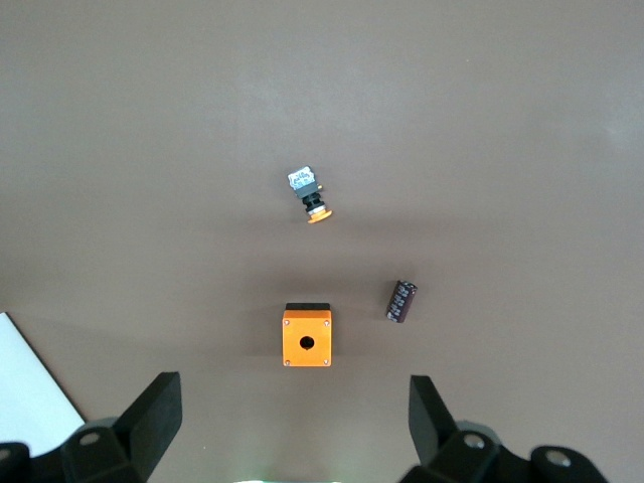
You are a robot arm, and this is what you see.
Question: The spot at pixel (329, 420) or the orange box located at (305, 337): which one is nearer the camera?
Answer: The orange box located at (305, 337).

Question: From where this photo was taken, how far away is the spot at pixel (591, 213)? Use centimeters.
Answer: 60.1 centimeters.

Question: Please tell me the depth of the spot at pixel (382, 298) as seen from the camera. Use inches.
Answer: 24.7 inches.

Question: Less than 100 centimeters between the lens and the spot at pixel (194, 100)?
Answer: Yes.

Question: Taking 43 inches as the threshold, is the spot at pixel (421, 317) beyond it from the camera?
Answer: No.

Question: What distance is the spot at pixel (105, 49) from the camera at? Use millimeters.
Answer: 541 millimeters.

